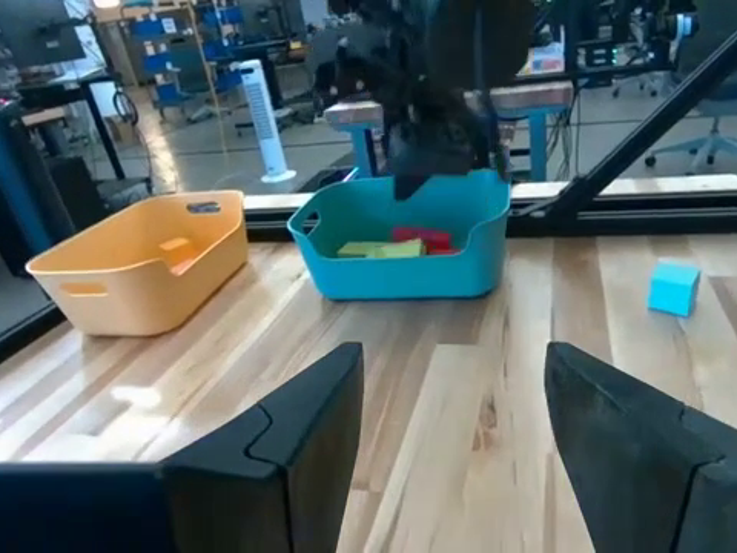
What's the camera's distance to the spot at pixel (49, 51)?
381.0 cm
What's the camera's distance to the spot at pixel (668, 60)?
138.6 cm
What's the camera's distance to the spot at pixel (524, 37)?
26.6 cm
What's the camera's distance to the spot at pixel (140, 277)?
45.2 cm
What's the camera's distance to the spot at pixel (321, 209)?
52.2 cm
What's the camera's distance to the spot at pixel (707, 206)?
50.4 cm
